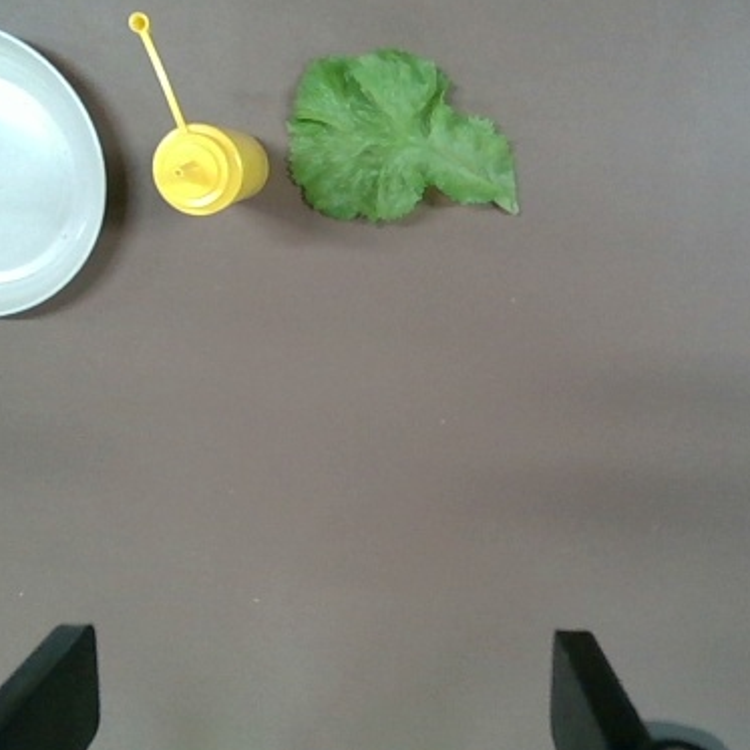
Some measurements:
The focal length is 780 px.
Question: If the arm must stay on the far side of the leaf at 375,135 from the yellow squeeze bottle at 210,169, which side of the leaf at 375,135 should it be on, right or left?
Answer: right

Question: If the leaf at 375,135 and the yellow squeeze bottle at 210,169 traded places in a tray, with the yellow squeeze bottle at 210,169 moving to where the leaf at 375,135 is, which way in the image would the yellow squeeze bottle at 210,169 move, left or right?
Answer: right

